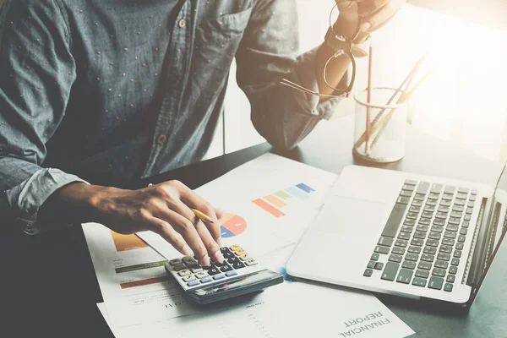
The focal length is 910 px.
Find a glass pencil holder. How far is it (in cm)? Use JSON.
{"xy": [380, 125], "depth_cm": 134.7}
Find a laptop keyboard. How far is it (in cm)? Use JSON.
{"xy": [424, 236], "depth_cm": 111.8}
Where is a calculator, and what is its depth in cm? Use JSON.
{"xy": [221, 276], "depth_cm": 104.1}
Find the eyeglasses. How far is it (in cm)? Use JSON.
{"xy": [336, 55], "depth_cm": 135.0}
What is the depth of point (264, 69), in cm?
145.8
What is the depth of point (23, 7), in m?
1.186
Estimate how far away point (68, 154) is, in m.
1.382
